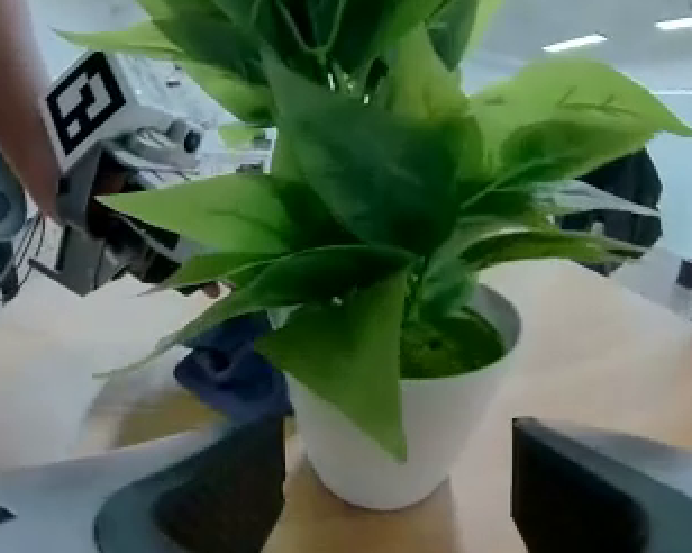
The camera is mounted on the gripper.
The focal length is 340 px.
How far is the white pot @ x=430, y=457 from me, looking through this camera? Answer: 15.1 cm
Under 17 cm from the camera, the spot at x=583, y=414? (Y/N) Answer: N
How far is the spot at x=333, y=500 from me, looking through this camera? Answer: 18.0 cm
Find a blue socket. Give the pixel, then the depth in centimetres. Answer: This image doesn't seem to have a blue socket in it.
